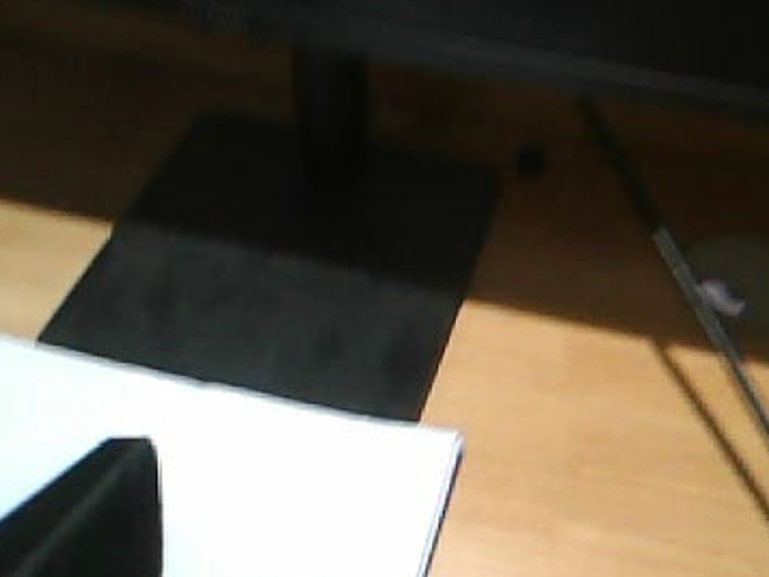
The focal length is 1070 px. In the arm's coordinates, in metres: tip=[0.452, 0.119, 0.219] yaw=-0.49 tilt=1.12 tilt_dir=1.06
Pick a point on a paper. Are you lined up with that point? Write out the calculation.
Paper: pixel (301, 511)
Spot straight below the gripper: below the image
Offset right in the image ≈ -0.053 m
Offset up in the image ≈ 0.152 m
Image right, in the arm's axes = (cos(yaw), sin(yaw)) = (cos(-0.49), sin(-0.49)) = (0.882, -0.471)
Image up, in the arm's axes = (-sin(yaw), cos(yaw)) = (0.471, 0.882)
Move = offset right × image right + offset up × image up = -0.053 × (0.882, -0.471) + 0.152 × (0.471, 0.882) = (0.025, 0.159) m
New position = tip + move = (0.452, 0.119) + (0.025, 0.159) = (0.477, 0.278) m
Distance to move = √(0.025² + 0.159²) = 0.161 m
Lined up (within 0.02 m)? 0.161 ≥ 0.02, so no
